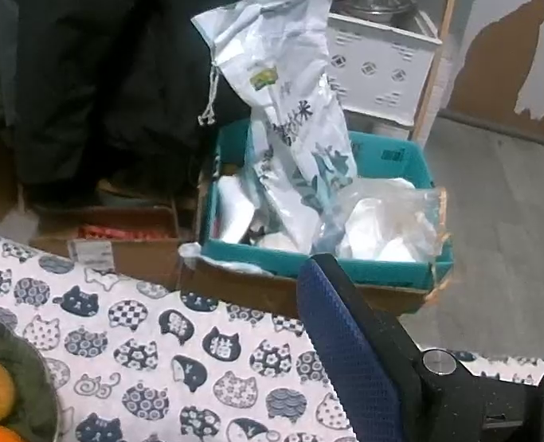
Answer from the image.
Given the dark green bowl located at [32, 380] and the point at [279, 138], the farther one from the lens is the point at [279, 138].
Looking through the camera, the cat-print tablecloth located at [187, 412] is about 0.422 meters away.
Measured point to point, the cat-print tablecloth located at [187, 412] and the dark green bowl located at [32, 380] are 0.140 meters apart.
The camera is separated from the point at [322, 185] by 0.680 meters.
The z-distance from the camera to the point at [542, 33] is 1.504 meters.
